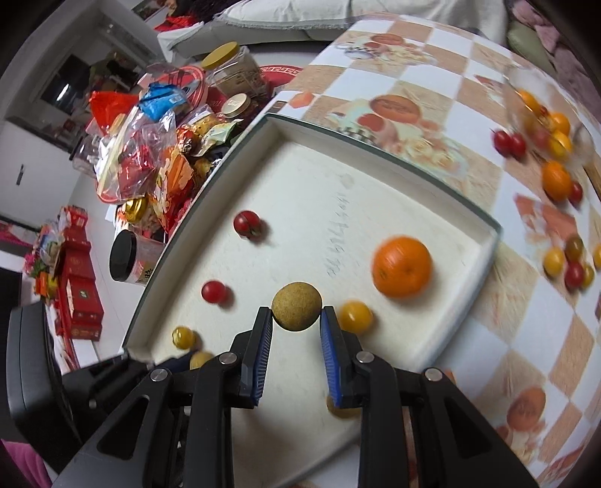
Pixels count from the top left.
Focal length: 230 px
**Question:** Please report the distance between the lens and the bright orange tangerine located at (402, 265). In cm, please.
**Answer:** about 11.7 cm

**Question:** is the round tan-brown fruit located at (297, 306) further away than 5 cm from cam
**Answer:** yes

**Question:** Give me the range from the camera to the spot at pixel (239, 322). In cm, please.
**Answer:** about 18.0 cm

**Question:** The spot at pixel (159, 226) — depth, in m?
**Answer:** about 0.524 m

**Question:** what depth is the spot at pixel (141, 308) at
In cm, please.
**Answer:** about 19.2 cm

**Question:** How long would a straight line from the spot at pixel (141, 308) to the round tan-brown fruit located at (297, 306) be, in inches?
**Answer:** about 7.0 in

